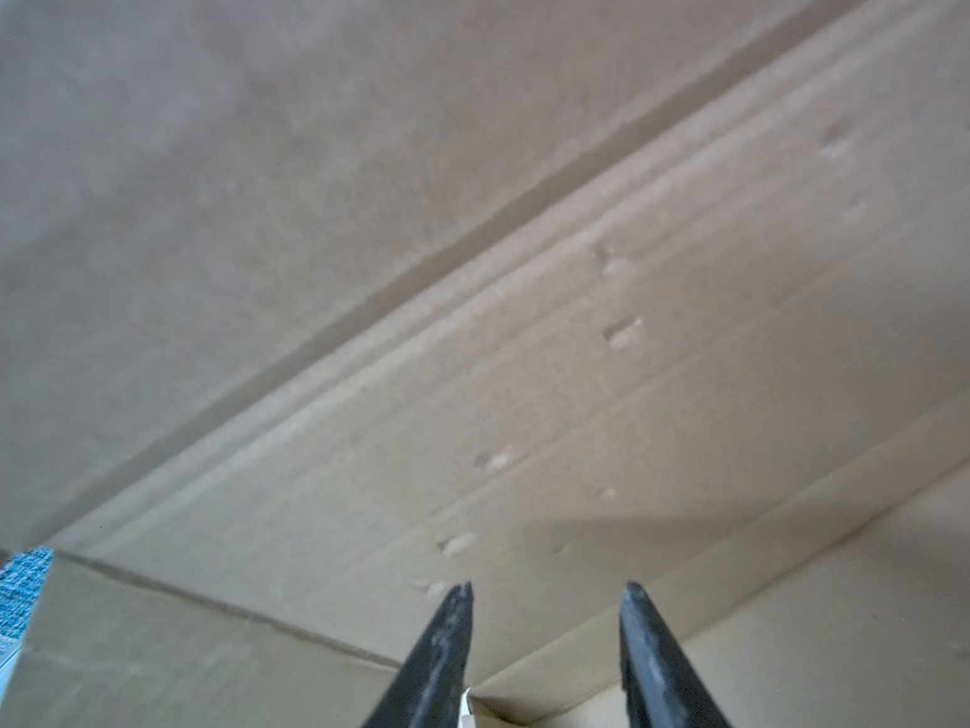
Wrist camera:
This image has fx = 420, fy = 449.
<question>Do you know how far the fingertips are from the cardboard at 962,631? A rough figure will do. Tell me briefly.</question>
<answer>19 cm from the fingertips.</answer>
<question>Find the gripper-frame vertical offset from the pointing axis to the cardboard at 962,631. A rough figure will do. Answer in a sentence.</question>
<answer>You'd move 8 cm down.</answer>
